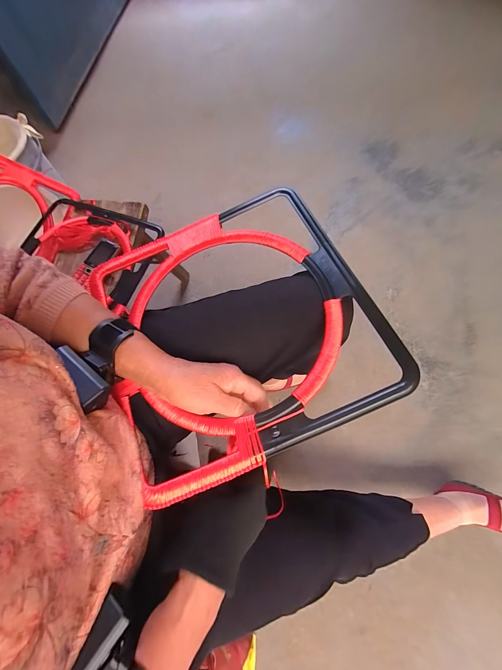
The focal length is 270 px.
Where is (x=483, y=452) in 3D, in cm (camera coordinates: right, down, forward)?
(61.8, 31.4, 73.5)

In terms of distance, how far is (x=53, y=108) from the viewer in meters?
1.184

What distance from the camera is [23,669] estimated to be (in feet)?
0.479

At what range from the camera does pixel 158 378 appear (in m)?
0.269

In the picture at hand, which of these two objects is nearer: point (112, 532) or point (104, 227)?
point (112, 532)

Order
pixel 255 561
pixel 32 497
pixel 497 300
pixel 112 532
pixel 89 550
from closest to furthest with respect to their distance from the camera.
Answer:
pixel 32 497
pixel 89 550
pixel 112 532
pixel 255 561
pixel 497 300

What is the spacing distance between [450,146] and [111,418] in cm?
153.8

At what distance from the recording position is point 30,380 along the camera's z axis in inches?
8.05

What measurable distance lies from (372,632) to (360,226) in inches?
46.14

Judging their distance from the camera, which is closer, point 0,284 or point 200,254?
point 0,284

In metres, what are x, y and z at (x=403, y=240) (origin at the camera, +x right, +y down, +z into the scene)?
(0.525, -0.328, 0.957)

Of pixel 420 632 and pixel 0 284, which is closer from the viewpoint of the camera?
pixel 0 284

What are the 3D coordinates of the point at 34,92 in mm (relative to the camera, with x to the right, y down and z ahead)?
(-908, -1013, 1107)

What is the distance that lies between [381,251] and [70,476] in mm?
1035

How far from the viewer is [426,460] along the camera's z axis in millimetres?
740

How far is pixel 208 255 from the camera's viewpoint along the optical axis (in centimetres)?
102.3

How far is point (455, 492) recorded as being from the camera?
64.3 centimetres

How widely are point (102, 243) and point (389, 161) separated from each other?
3.649ft

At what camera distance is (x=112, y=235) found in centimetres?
63.4

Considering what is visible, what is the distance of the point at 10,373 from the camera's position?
7.62 inches

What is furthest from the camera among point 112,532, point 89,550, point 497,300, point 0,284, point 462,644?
point 497,300

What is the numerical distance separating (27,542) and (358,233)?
1.112 meters

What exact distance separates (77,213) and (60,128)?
38.13 inches
